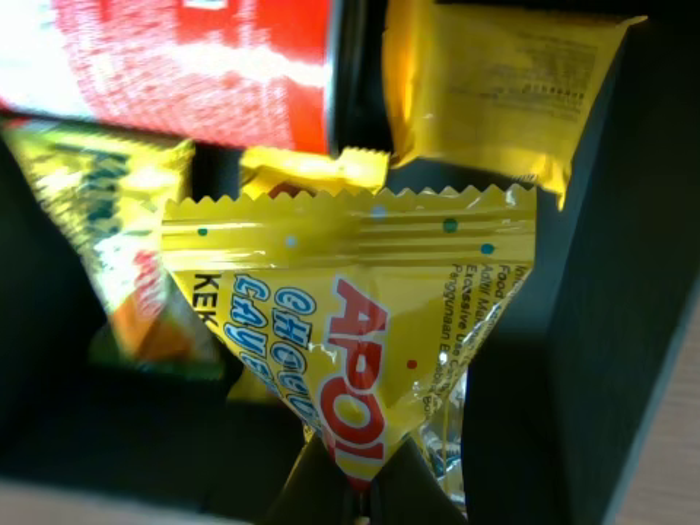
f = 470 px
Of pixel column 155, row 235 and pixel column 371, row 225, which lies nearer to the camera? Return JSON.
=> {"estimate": "pixel column 371, row 225"}
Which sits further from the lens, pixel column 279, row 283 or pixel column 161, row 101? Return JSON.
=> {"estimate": "pixel column 161, row 101"}
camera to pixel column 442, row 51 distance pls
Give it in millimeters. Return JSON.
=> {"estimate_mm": 140}
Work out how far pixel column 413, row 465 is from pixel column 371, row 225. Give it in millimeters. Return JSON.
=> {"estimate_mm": 36}
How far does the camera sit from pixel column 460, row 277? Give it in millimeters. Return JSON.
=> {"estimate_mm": 73}
